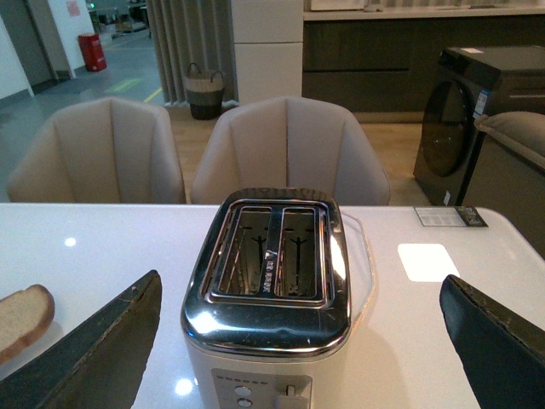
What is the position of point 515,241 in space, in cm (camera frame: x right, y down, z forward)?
(46.4, 6.3, 64.1)

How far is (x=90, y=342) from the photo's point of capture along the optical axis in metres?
0.07

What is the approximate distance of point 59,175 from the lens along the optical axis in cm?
91.7

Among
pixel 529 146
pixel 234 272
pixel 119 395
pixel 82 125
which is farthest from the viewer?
pixel 529 146

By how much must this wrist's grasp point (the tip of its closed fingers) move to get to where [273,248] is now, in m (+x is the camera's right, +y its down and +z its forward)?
(-0.007, 0.017, 0.242)

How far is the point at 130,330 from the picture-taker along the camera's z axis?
0.08 m

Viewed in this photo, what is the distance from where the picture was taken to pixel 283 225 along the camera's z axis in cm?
38.9

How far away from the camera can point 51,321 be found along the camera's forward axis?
18.09 inches

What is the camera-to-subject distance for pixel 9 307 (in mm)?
446

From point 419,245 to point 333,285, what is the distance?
0.40 meters

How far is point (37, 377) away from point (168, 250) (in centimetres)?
59.7

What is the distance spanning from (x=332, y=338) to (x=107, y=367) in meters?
0.21

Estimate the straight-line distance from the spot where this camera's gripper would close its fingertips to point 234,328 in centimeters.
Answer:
18.4

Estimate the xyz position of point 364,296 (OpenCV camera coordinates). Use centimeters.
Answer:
(14.4, 13.7, 52.9)

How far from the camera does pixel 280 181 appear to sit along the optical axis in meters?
0.92

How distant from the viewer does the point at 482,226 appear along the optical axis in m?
0.68

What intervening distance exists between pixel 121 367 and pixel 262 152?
832 mm

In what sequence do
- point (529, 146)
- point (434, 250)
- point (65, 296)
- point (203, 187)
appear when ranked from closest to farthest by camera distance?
point (65, 296), point (434, 250), point (203, 187), point (529, 146)

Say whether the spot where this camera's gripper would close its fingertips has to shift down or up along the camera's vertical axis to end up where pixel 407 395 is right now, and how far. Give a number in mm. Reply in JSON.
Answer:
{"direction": "down", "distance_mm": 203}

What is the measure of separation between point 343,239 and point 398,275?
0.26m

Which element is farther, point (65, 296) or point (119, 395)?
point (65, 296)

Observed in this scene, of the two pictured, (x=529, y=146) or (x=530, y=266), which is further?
(x=529, y=146)

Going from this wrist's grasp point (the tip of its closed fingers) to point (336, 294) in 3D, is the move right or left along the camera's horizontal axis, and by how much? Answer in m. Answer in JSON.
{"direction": "right", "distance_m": 0.048}

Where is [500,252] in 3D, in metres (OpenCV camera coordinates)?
(0.417, 0.081, 0.615)

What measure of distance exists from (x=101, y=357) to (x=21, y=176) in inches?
38.89

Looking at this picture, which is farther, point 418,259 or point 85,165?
point 85,165

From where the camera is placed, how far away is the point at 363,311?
19.65 inches
